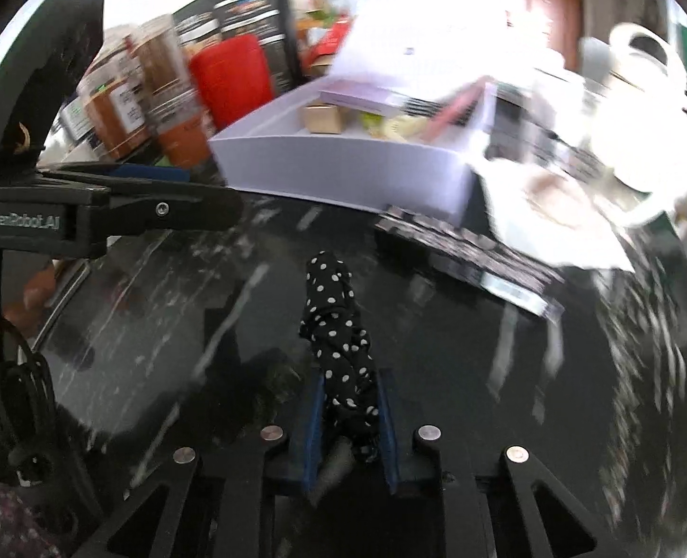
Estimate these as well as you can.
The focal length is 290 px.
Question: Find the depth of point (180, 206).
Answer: 87mm or so.

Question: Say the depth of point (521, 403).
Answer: Its depth is about 108mm.

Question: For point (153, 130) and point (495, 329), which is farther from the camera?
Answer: Point (153, 130) is farther.

